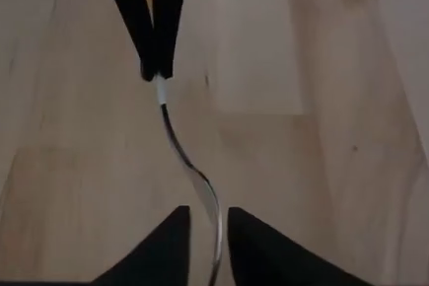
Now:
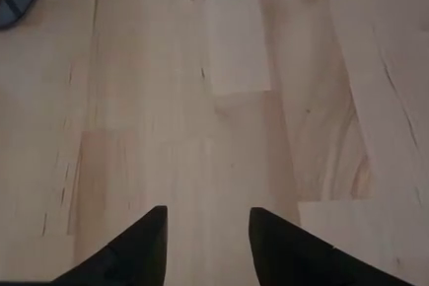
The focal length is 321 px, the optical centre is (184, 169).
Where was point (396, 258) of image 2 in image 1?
out of view
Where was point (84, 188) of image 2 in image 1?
[5, 241]
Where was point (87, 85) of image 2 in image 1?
[33, 78]
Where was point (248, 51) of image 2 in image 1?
[271, 56]
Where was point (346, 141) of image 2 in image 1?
[414, 199]
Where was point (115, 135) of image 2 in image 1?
[67, 158]
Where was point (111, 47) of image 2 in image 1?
[77, 30]
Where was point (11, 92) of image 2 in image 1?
out of view
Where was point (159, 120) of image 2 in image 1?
[137, 142]
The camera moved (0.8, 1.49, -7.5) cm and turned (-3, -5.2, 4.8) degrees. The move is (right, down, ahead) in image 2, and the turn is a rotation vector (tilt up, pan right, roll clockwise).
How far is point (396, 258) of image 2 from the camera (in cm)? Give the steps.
In image 1: out of view, so can't triangulate
Depth by eye ≈ 17.5 cm
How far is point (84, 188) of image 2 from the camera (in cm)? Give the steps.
In image 1: (5, 241)
Lens distortion: small
With the camera's turn undone = (5, 241) rotated by (3, 5.2, -4.8) degrees = (49, 234)
Shift in y = 234 - 188 = 46 px
Pixels from centre = 234 - 169 = 65 px
Depth = (focal length · move down - pixels from centre · move ahead) / shift = (321 · 1.49 - 65 · (-7.5)) / 46 = (478.29 - (-487.5)) / 46 = 965.79 / 46 = 21.0 cm
